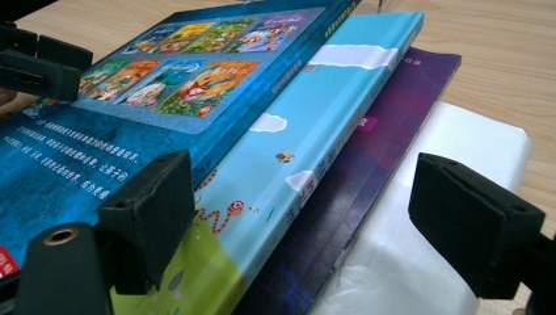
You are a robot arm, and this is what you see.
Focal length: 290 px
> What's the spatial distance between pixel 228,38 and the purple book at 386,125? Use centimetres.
12.9
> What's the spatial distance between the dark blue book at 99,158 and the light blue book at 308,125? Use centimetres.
10.1
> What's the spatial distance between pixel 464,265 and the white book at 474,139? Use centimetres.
9.5
